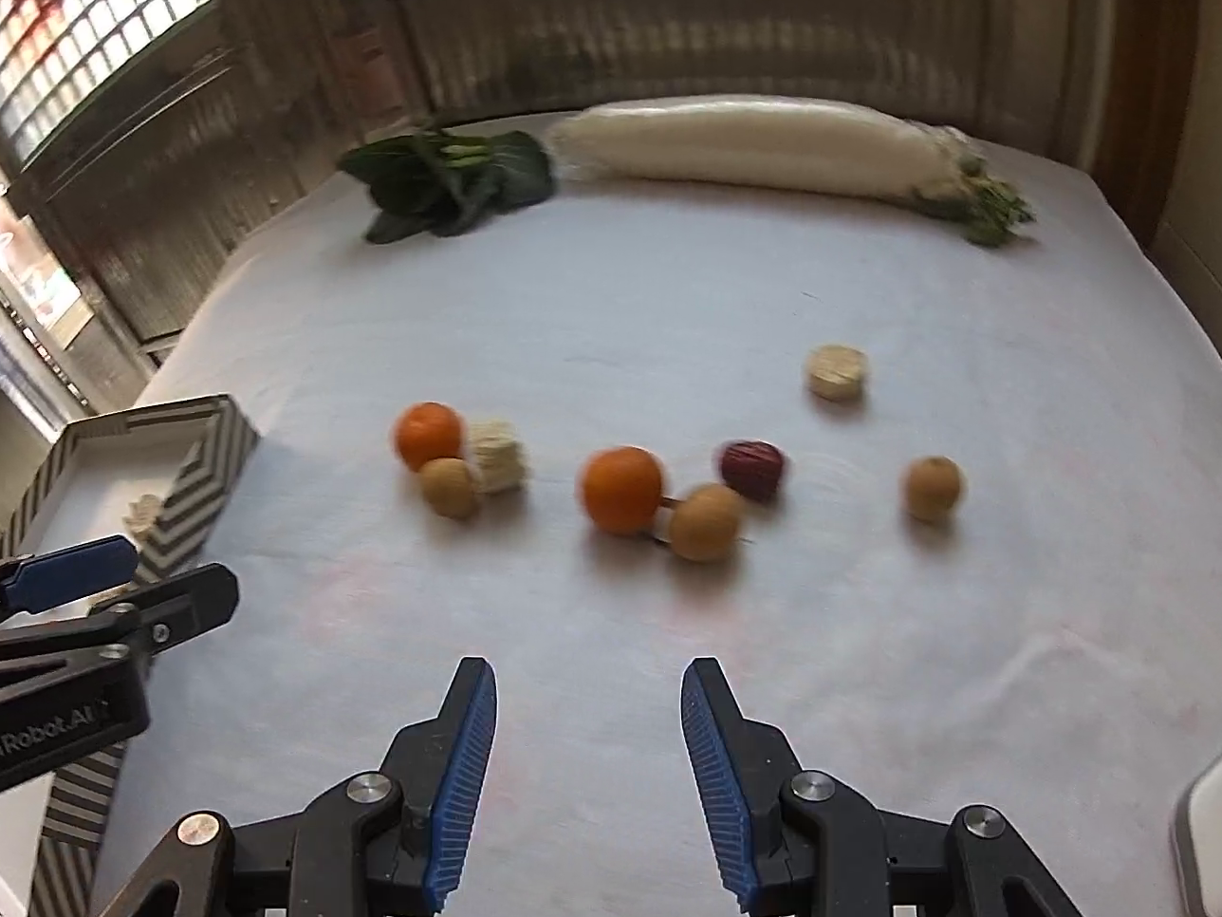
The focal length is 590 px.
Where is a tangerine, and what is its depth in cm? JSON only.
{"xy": [619, 482], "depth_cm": 20.3}
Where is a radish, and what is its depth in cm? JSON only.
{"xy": [729, 140], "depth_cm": 32.3}
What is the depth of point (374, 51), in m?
0.451
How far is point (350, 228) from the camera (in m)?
0.450
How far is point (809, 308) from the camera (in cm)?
27.3
